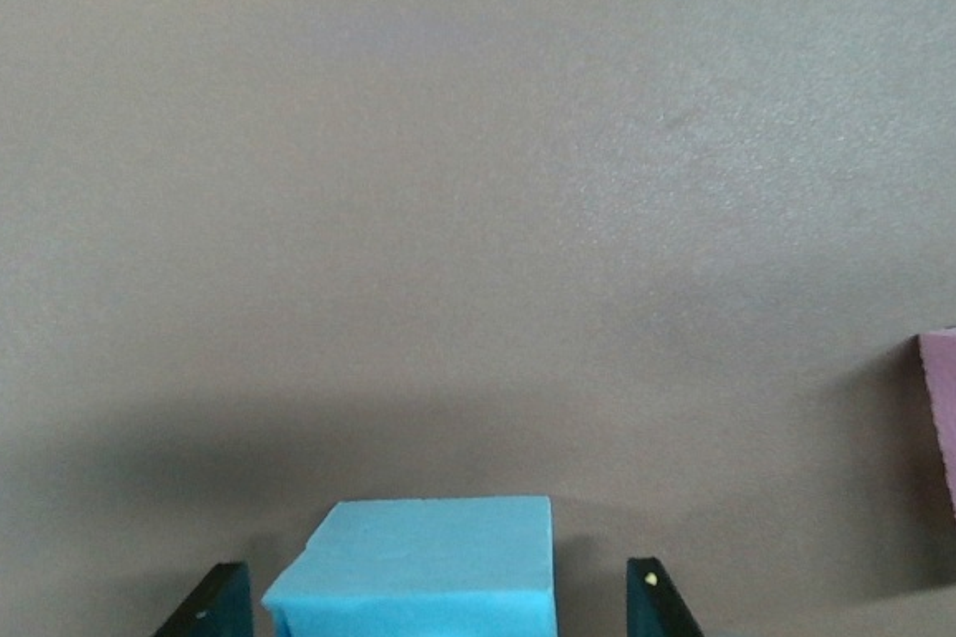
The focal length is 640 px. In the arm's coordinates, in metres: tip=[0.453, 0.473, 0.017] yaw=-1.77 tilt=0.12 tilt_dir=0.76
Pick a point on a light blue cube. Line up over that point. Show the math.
Light blue cube: at (415, 613)
Where the gripper would land: (441, 568)
Gap right in the picture ≈ 0.002 m
Gap up in the picture ≈ 0.007 m (measured parallel to the ground, though from here the point appears below the landing spot)
Picture right, in the arm's axes = (cos(yaw), sin(yaw)) = (cos(-1.77), sin(-1.77)) = (-0.198, -0.980)
Picture up, in the arm's axes = (-sin(yaw), cos(yaw)) = (0.980, -0.198)
Move = gap right × picture right + gap up × picture up = 0.002 × (-0.198, -0.980) + 0.007 × (0.980, -0.198) = (0.006, -0.003) m
Target = tip + move = (0.453, 0.473) + (0.006, -0.003) = (0.459, 0.470) m
Length of the move = √(0.006² + (-0.003)²) = 0.007 m
Already lined up (within 0.02 m)? 0.007 < 0.02, so yes
